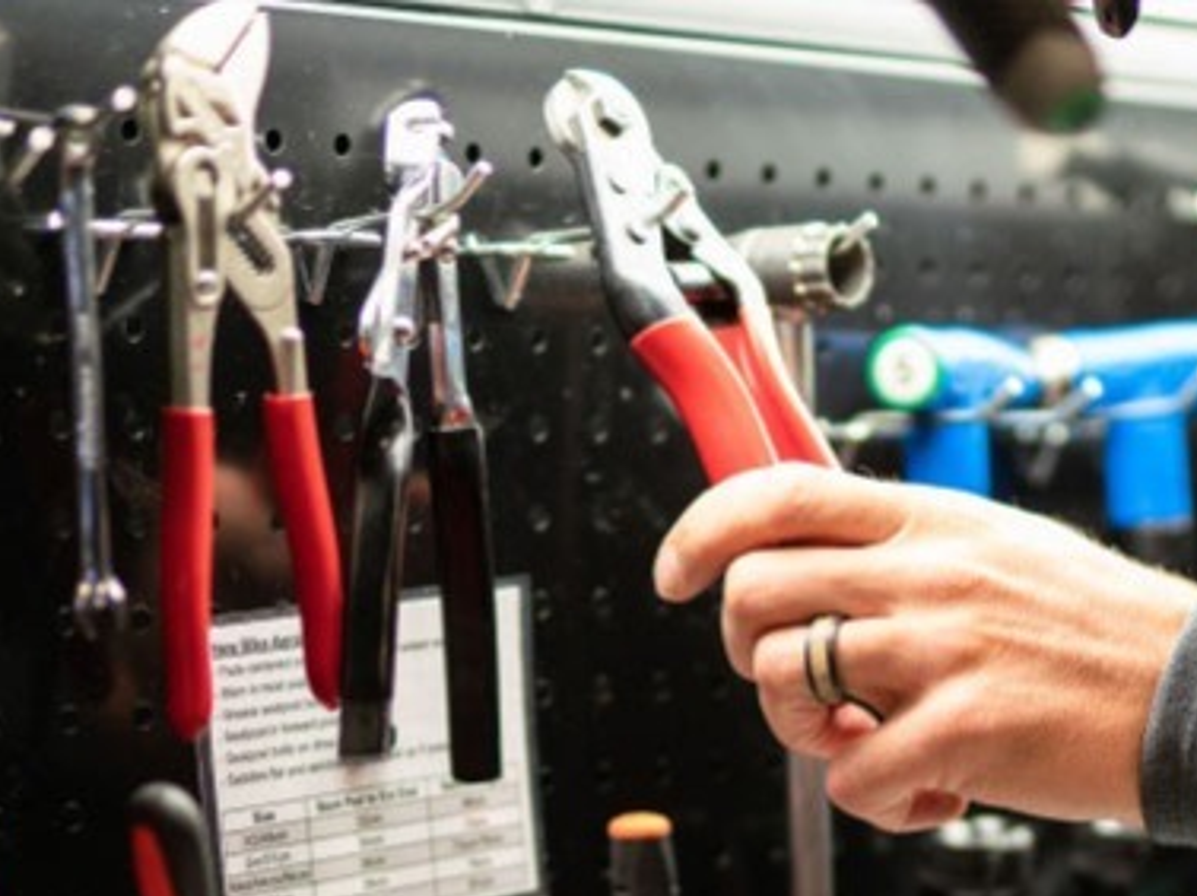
Q1. The pliers at (395, 459) — how long is it in cm? Round it.
A1. 19 cm

Q2. Kindly provide the distance between the pliers at (395, 459) and the red-handled pliers at (655, 300). (Unit: cm) Round it.
A2. 8 cm

Q3. distance camera the pliers at (395, 459)
(Unit: cm) Round it.
A3. 100 cm

